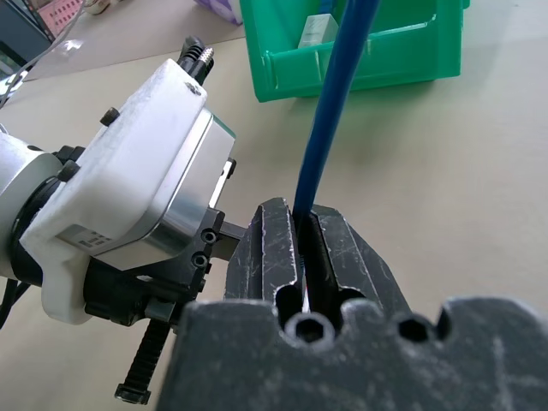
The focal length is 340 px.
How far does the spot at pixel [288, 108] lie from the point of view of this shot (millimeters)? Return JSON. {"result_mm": 253}
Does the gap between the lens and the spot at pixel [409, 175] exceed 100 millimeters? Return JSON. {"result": true}
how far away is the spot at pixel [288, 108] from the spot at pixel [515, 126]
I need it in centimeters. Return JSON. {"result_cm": 14}
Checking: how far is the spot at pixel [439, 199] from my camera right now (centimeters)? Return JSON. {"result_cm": 17}
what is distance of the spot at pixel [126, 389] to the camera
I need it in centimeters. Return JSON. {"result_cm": 13}
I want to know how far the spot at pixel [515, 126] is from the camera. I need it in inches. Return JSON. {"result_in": 7}
